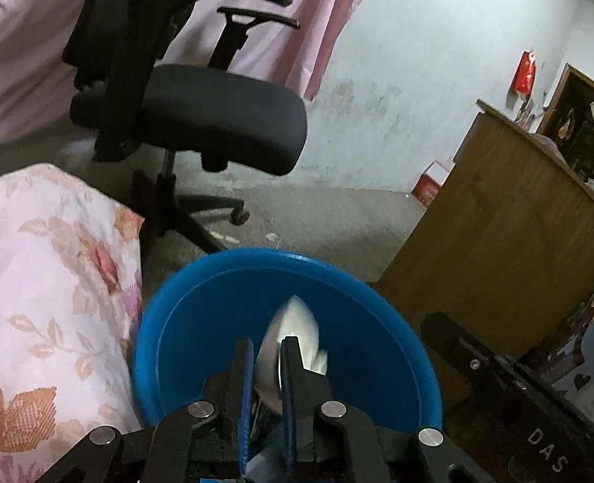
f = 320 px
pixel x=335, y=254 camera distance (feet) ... 4.0
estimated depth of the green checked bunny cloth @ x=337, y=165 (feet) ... Green checked bunny cloth not found
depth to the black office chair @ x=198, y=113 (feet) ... 1.4
